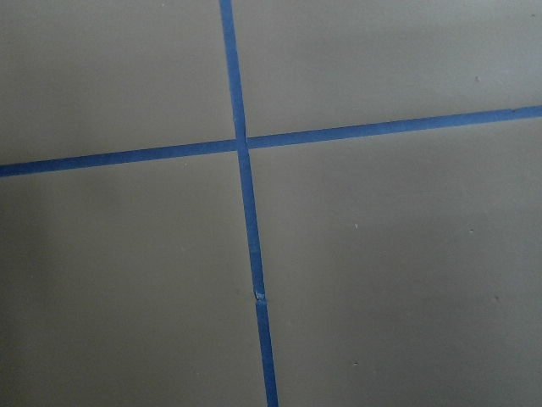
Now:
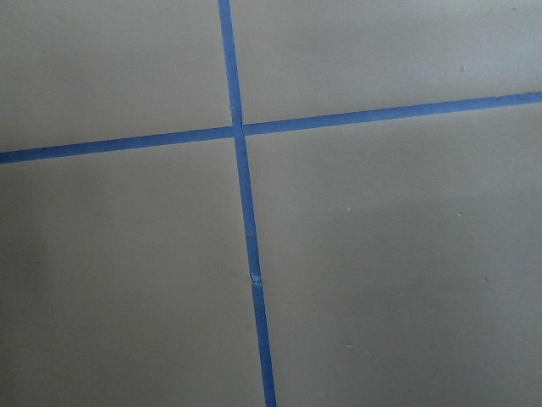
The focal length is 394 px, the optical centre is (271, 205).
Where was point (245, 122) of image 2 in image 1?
[248, 135]
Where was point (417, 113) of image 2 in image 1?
[428, 125]
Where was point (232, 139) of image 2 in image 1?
[235, 153]
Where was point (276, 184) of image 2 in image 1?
[281, 199]
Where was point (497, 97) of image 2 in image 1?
[513, 110]
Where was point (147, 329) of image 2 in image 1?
[149, 347]
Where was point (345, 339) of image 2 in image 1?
[350, 358]
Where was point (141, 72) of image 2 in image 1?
[140, 82]
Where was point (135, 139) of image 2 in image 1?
[134, 152]
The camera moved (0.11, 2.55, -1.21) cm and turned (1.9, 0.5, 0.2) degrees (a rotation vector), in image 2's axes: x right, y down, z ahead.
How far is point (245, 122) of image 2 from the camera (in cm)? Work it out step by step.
Same point in image 1: (248, 135)
Lens distortion: small
Corrected for the turn = (248, 135) rotated by (-1.9, -0.5, -0.2) degrees = (244, 148)
Disparity in y = 148 - 122 = 26 px
Pixels from centre = 148 - 205 = -57 px
Depth = (focal length * move down - pixels from centre * move ahead) / disparity = (394 * 2.55 - (-57) * (-1.21)) / 26 = (1004.7 - 68.97) / 26 = 935.73 / 26 = 36.0 cm
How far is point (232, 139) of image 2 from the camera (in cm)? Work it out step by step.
Same point in image 1: (235, 153)
Lens distortion: small
Corrected for the turn = (235, 153) rotated by (-1.9, -0.5, -0.2) degrees = (232, 166)
Disparity in y = 166 - 139 = 27 px
Pixels from centre = 166 - 205 = -39 px
Depth = (focal length * move down - pixels from centre * move ahead) / disparity = (394 * 2.55 - (-39) * (-1.21)) / 27 = (1004.7 - 47.19) / 27 = 957.51 / 27 = 35.5 cm
